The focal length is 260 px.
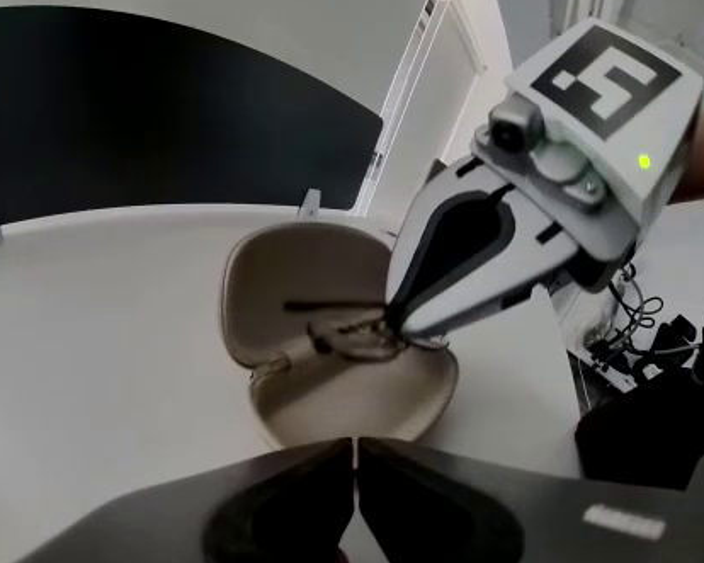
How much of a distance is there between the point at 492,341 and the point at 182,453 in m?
0.379

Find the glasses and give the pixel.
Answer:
(349,334)

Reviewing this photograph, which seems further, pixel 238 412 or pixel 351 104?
pixel 351 104

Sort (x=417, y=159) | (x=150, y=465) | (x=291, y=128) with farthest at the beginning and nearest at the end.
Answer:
(x=417, y=159) > (x=291, y=128) > (x=150, y=465)

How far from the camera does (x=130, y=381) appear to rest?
0.121 meters

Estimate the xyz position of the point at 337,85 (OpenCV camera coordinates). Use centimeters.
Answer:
(-4.5, -58.7, 68.8)

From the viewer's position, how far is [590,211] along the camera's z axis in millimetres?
89

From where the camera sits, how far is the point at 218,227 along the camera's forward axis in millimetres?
358

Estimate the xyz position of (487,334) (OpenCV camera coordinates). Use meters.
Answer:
(0.204, 0.076, 0.352)

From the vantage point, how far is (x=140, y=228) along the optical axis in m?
0.282

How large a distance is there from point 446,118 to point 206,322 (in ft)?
5.527

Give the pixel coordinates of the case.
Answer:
(313, 295)

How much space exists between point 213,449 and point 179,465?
0.019 m

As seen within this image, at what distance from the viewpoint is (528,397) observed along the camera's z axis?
245 millimetres

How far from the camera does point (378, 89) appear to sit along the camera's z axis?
31.97 inches

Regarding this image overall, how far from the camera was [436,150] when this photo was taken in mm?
1468

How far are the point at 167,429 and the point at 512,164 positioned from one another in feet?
0.762

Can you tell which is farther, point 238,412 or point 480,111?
point 480,111

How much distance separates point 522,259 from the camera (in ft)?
0.352
